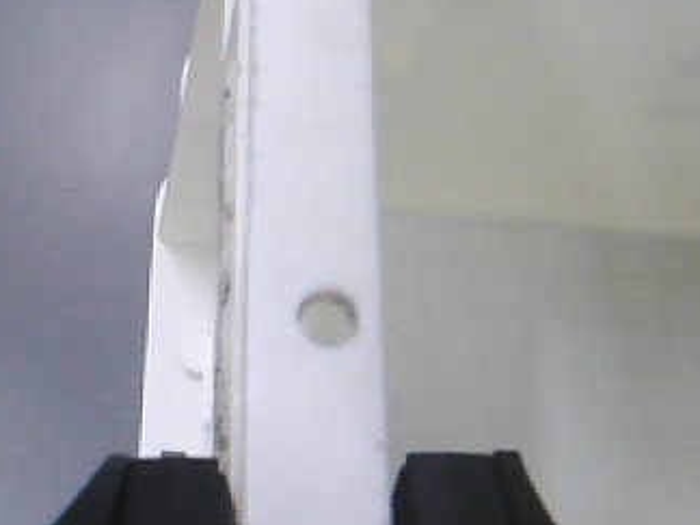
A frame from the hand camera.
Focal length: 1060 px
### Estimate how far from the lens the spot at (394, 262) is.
Close to 38.4 centimeters.

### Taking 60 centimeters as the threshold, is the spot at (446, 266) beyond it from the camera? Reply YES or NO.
NO

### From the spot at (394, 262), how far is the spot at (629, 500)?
Looks like 11.2 centimeters.

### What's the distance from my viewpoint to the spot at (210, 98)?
I'd say 28.4 centimeters.

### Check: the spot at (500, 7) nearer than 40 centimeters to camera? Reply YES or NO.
YES

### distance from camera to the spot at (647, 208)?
That's 35.8 centimeters.

